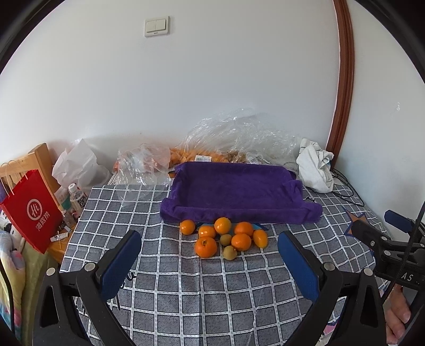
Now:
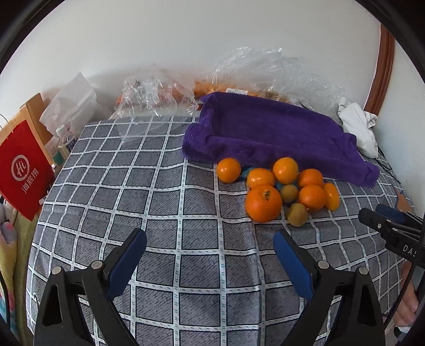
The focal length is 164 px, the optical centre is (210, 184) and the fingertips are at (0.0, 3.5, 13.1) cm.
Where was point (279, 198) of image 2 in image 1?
[214, 244]
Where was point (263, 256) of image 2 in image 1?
[205, 276]
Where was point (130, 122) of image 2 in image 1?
[126, 189]
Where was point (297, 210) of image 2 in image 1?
[227, 250]
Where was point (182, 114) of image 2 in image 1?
[161, 183]
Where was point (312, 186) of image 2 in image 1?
[239, 235]
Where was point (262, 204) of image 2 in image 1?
[202, 248]
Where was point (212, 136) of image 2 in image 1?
[177, 206]
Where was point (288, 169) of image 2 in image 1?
[223, 225]
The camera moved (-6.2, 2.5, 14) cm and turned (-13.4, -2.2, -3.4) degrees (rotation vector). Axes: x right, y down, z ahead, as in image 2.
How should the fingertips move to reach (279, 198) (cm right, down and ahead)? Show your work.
Match in image 1: (214, 244)
Lens distortion: too large to triangulate
Estimated depth ≈ 16.5 cm
Right of the camera ≈ 7.4 cm
Down from the camera ≈ 1.4 cm
From the fingertips = (right, down, depth) − fingertips = (7.4, 1.4, 16.5) − (0.0, 3.5, 13.1) = (7.4, -2.1, 3.4) cm
Between the fingers? no
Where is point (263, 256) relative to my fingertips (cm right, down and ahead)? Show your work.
Match in image 1: (205, 276)
Lens distortion: too large to triangulate
Estimated depth ≈ 15.0 cm
Right of the camera ≈ 5.5 cm
Down from the camera ≈ 7.3 cm
From the fingertips = (right, down, depth) − fingertips = (5.5, 7.3, 15.0) − (0.0, 3.5, 13.1) = (5.5, 3.8, 1.9) cm
Between the fingers? no
